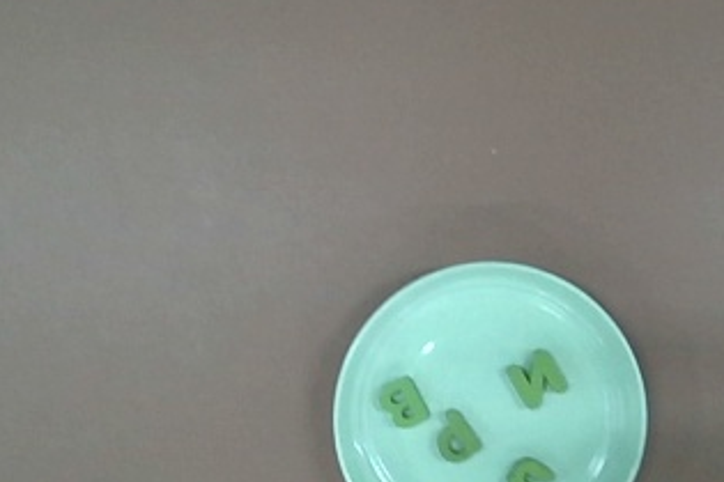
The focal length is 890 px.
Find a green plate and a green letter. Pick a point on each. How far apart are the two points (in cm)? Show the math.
Green plate: pixel (488, 402), depth ≈ 59.1 cm
Green letter: pixel (543, 377), depth ≈ 58.9 cm
Difference in the image plane ≈ 4.0 cm
Depth difference = 59.1 - 58.9 = 0.2 cm
Straight-line distance = sqrt(difference in the image plane^2 + depth difference^2) = sqrt(4.0^2 + 0.2^2) = 4.0 cm
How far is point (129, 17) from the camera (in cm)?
58.8
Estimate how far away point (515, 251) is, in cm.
59.8
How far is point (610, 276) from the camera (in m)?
0.601
